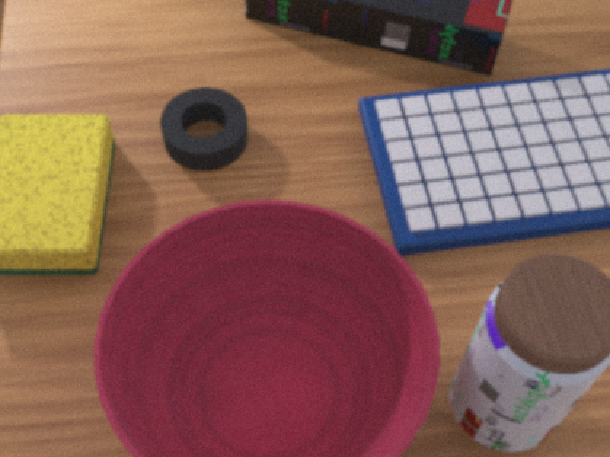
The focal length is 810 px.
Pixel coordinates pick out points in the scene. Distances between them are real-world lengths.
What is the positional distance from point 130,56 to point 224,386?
285 mm

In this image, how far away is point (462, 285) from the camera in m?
0.516

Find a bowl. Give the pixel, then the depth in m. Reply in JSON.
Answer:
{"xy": [267, 357], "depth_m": 0.481}

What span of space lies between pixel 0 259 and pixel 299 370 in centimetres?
19.8

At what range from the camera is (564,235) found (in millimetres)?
540

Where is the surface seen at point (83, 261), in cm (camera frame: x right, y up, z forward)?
(-13.8, -2.1, 50.0)

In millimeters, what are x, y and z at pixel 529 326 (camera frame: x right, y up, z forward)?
(102, -45, 364)

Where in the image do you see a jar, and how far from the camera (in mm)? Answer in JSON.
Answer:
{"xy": [536, 351], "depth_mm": 359}

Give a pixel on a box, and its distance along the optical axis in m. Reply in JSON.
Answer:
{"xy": [376, 8], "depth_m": 0.601}

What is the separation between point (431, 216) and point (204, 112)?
180mm

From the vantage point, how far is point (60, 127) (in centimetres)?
54.5

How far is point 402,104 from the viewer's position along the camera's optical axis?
58.1 cm

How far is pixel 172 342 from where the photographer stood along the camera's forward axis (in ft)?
1.533

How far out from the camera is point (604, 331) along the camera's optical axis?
36.4cm

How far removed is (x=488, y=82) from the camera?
616 mm

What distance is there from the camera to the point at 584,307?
370 millimetres
